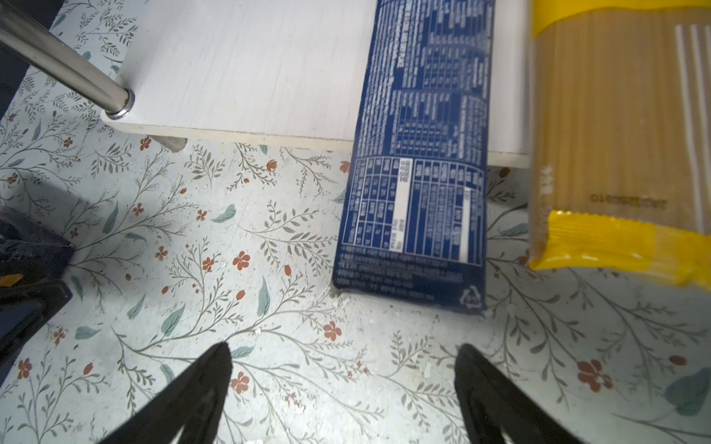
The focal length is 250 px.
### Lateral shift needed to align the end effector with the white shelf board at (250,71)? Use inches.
left 3.2

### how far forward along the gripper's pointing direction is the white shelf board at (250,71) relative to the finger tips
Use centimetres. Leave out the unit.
17.3

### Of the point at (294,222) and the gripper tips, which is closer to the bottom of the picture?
the gripper tips

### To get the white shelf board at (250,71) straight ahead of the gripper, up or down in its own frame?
up

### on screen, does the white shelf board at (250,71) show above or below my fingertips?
above

